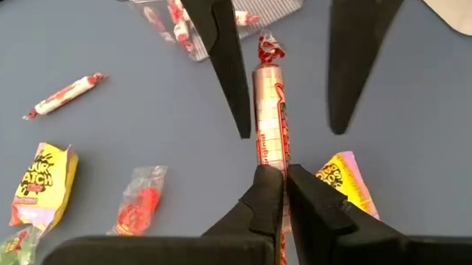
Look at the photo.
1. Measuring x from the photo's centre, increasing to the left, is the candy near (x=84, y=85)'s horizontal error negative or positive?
positive
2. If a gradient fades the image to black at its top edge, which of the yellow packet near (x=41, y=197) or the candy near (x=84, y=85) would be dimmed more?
the candy
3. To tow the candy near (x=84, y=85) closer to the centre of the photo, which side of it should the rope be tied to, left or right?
right
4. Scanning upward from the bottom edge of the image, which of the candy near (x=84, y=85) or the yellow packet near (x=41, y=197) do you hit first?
the yellow packet
